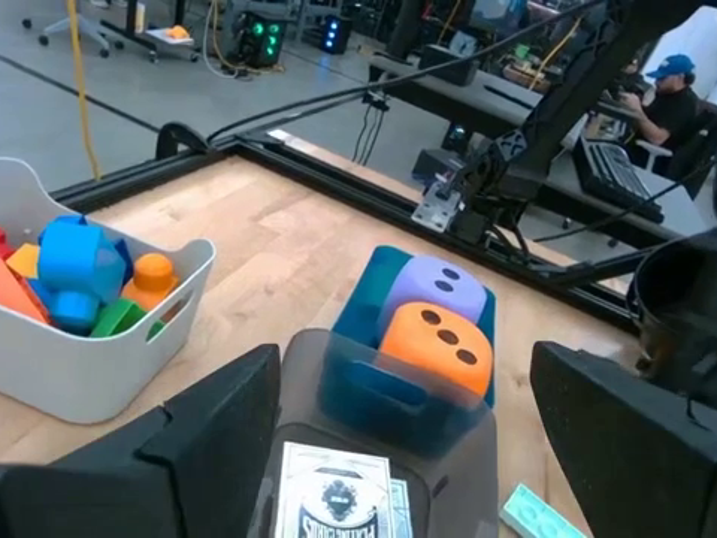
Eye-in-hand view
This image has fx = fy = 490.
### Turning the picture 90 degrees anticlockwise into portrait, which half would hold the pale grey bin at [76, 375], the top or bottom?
bottom

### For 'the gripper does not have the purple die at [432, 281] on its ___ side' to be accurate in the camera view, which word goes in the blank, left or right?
left

